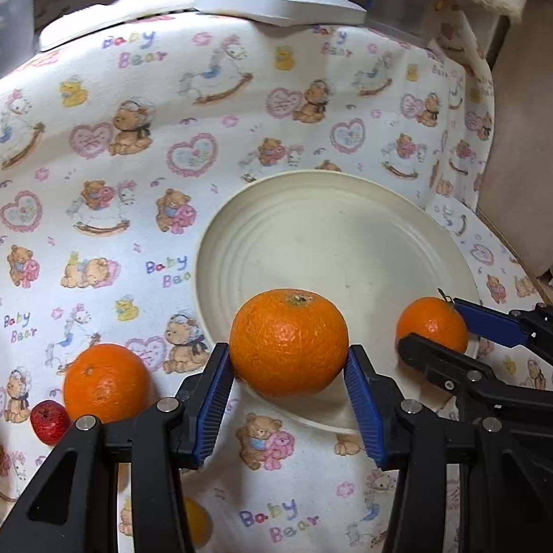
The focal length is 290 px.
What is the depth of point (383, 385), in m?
0.086
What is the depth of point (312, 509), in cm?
11.4
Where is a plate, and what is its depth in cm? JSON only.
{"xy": [335, 235], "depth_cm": 21.2}
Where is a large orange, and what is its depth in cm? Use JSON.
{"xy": [288, 336], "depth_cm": 9.7}
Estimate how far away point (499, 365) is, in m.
0.186
